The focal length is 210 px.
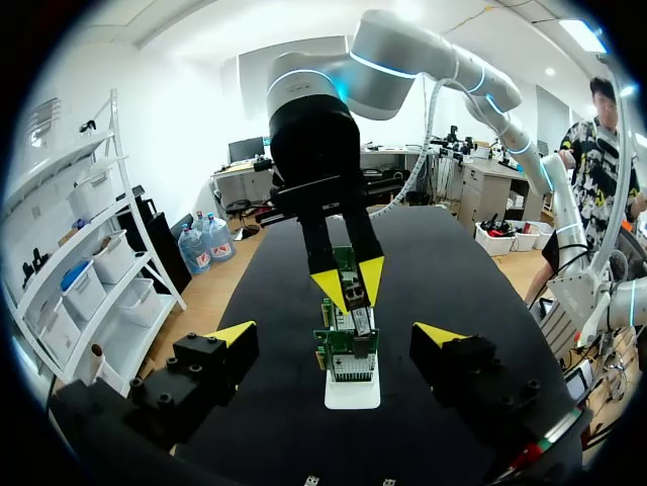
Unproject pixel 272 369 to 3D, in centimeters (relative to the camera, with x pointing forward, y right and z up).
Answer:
(30.3, -10.1, -20.2)

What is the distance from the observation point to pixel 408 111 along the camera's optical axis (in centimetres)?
241.5

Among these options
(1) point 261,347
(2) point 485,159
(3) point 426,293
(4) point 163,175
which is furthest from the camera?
(2) point 485,159

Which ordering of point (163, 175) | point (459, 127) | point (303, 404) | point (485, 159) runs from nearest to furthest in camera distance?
point (303, 404) < point (163, 175) < point (485, 159) < point (459, 127)

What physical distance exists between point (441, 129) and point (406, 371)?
3214 mm

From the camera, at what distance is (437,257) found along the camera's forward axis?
20.30 inches

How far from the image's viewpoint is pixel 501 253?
5.229 feet

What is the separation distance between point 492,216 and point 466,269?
1792 mm

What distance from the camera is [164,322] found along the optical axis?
4.029ft

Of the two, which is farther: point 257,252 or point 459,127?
point 459,127

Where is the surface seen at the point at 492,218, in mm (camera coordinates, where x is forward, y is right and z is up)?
(1652, 1570, 289)

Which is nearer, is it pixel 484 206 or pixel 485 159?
pixel 484 206

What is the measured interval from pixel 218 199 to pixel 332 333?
230.8cm

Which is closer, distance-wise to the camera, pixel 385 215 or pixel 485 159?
pixel 385 215

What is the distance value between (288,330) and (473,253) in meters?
0.521

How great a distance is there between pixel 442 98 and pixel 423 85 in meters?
0.333

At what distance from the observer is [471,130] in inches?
91.40

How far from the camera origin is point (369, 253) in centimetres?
18.0

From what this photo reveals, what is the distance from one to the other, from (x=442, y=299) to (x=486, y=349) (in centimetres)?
37.7

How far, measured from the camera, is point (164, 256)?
1.364 m

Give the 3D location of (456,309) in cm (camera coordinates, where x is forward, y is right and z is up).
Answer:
(36.8, 25.0, -12.5)

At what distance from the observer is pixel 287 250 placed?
0.610 meters

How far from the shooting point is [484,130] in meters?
2.259
